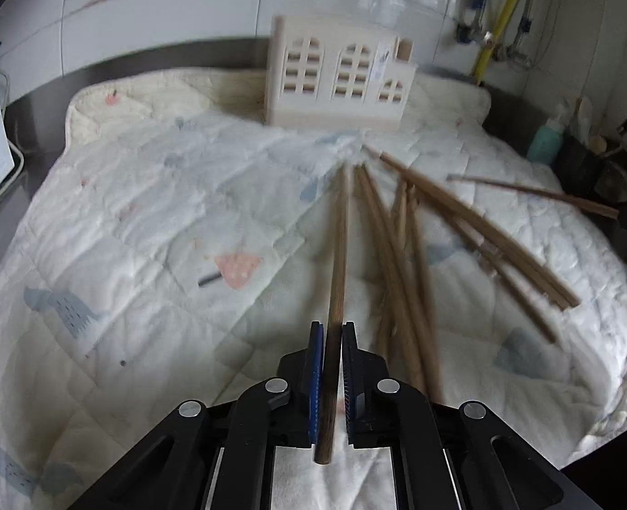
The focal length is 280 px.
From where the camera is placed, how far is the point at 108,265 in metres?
0.147

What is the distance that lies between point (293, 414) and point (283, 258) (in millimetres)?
110

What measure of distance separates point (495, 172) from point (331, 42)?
281 mm

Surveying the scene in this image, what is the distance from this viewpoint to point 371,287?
0.161 meters

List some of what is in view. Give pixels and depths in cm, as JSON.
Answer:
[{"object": "single chopstick", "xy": [339, 247], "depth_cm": 17.3}]

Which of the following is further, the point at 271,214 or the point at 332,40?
the point at 332,40

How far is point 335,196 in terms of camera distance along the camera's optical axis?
222 mm

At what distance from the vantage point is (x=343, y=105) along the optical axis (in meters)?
0.312

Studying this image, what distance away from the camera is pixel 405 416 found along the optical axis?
2.37 inches

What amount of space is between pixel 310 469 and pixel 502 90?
746 mm

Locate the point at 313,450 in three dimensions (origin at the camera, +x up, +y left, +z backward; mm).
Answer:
(-80, 2, -95)

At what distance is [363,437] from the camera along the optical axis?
0.061m

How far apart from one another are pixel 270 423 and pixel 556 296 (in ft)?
0.786

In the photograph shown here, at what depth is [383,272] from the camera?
168mm

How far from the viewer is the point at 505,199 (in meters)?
0.272

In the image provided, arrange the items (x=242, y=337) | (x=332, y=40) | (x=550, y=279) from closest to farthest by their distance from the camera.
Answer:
(x=242, y=337) → (x=550, y=279) → (x=332, y=40)

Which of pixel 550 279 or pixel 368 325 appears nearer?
pixel 368 325

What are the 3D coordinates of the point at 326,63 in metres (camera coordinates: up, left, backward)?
(0.220, -0.011, -0.268)
